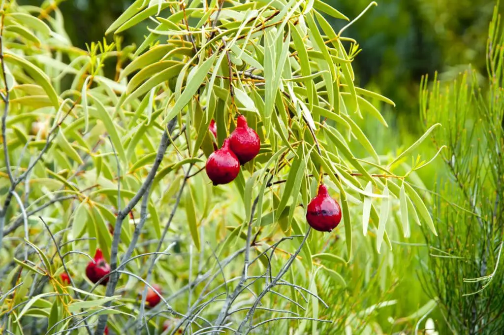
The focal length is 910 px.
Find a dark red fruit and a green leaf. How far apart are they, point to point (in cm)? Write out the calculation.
Dark red fruit: pixel (244, 141), depth ≈ 67.2 cm
Green leaf: pixel (290, 182), depth ≈ 69.1 cm
Offset across the image ≈ 4.6 cm
Depth offset = 69.1 − 67.2 = 1.9 cm
Total distance = √(offset across the image² + depth offset²) = √(4.6² + 1.9²) = 5.0 cm
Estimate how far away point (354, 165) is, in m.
0.686
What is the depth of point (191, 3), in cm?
75.4
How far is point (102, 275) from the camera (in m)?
0.893
